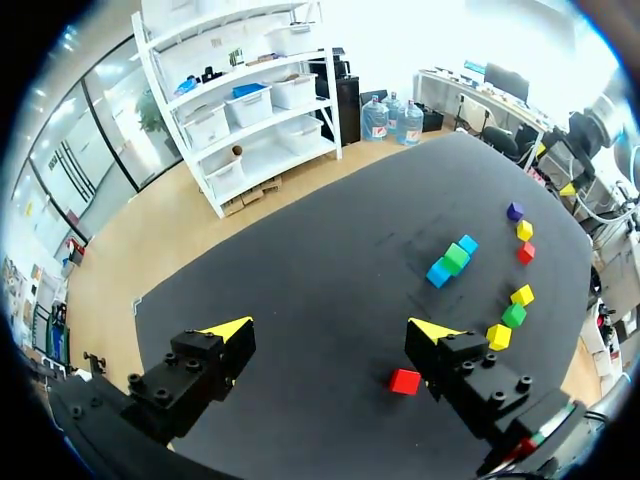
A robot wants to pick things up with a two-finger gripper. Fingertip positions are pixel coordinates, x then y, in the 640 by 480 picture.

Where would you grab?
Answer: [[442, 249], [453, 282]]

